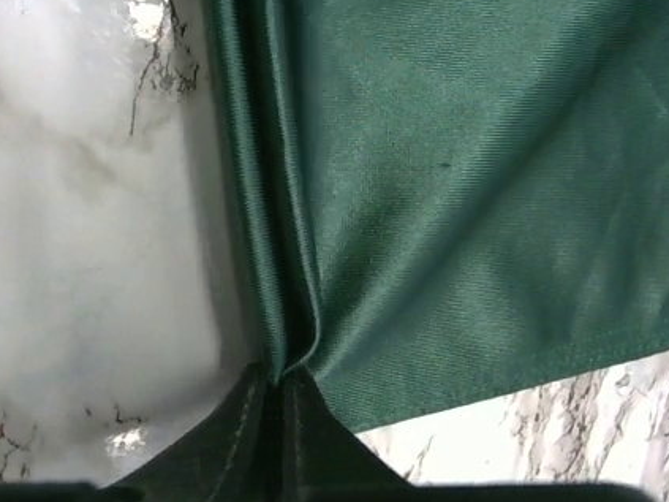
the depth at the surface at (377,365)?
~16.3 centimetres
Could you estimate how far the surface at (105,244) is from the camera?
~12.6 centimetres
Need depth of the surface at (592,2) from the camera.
~16.4 centimetres
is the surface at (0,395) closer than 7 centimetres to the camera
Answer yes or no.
No
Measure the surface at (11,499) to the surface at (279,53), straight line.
~11.3 centimetres
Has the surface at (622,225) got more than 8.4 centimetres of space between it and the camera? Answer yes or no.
Yes
